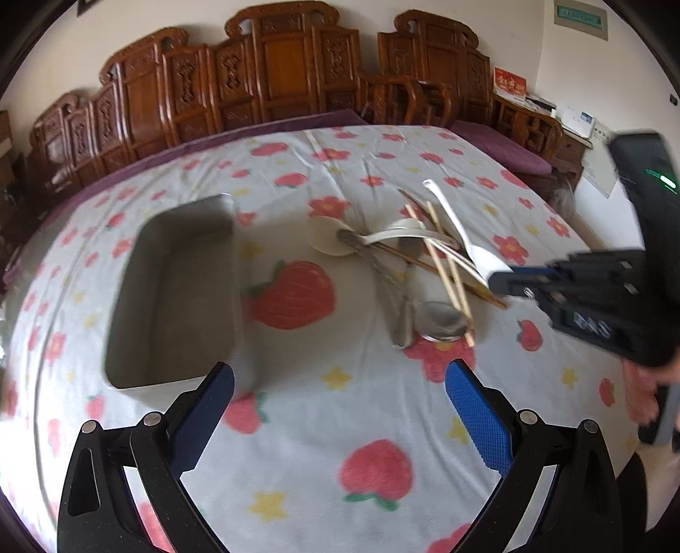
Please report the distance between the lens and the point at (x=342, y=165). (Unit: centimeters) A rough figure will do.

40 centimeters

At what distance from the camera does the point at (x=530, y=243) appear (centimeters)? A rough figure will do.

29 centimeters

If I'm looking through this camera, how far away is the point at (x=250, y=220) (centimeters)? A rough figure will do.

31 centimeters

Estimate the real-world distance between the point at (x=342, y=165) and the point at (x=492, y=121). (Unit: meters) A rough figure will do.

1.36 meters

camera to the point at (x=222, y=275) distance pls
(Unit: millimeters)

250 millimeters

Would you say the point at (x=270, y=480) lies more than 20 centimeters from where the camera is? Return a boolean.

False

